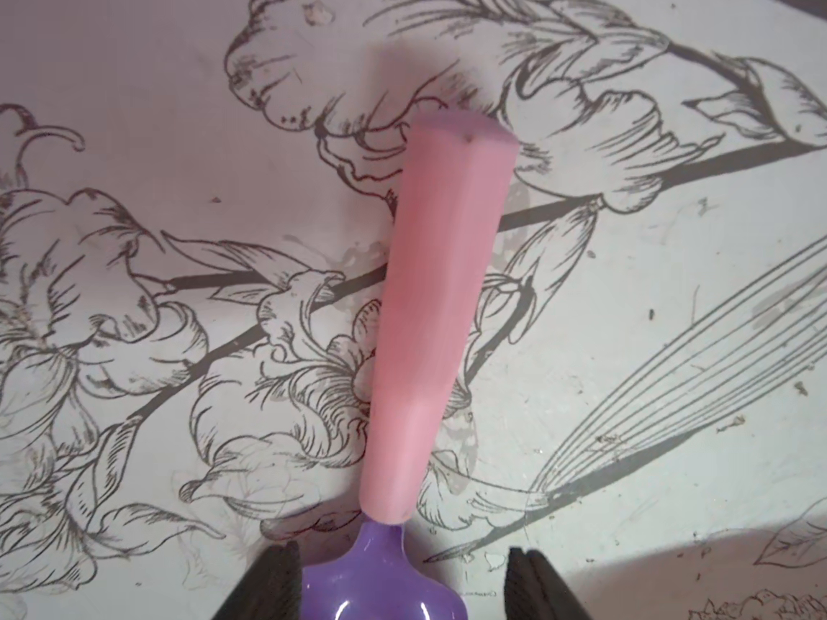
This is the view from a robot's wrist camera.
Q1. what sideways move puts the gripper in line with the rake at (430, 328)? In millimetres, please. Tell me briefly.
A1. About 6 millimetres right, I think.

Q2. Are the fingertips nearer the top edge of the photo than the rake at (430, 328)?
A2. No.

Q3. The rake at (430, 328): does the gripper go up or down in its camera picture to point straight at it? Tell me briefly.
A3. Go up to aim at the rake at (430, 328).

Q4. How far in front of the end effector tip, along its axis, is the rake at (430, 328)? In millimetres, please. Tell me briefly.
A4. The rake at (430, 328) is 38 millimetres ahead.

